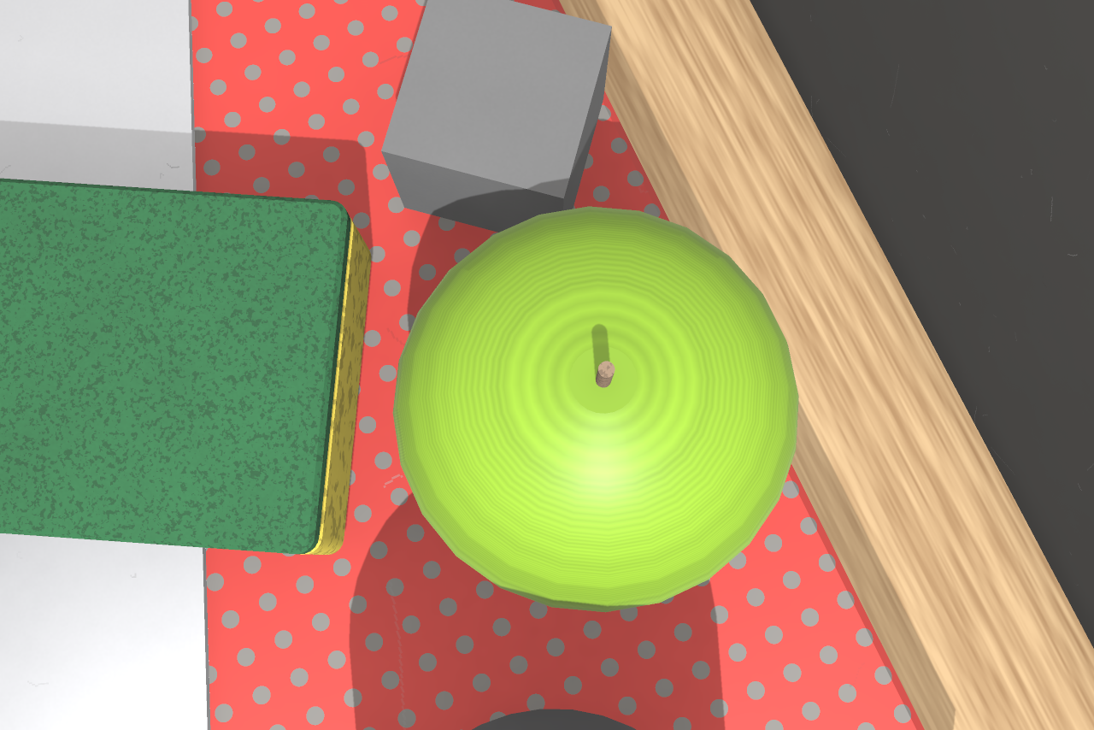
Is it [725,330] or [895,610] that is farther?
[895,610]

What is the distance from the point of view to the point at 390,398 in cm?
25.2

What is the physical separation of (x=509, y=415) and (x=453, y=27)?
87mm

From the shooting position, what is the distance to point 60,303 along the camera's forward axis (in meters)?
0.219

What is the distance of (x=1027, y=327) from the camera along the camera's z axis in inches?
30.50

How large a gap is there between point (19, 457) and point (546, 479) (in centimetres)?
10.2

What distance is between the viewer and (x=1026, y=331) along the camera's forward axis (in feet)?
2.556

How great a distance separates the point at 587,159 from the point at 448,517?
100 millimetres

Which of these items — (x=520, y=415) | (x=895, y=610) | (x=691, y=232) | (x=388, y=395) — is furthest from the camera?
(x=895, y=610)

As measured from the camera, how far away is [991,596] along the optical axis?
0.907 metres

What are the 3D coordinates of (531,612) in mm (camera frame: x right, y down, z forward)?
(-3, 52, 244)

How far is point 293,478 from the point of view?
214 millimetres

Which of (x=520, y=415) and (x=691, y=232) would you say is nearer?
(x=520, y=415)

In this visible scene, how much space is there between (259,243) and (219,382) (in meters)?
0.028

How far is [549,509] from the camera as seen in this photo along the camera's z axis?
7.29 inches

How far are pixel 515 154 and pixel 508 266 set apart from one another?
0.037 metres

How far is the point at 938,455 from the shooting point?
0.926m

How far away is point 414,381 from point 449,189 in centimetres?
5.4

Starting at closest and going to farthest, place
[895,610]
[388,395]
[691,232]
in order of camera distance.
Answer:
[691,232], [388,395], [895,610]

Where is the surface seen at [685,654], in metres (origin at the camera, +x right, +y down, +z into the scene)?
(0.029, 0.061, 0.243)

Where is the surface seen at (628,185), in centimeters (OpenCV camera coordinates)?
(1.8, -4.0, 26.0)

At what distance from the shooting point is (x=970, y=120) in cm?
72.7

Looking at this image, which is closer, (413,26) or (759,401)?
(759,401)
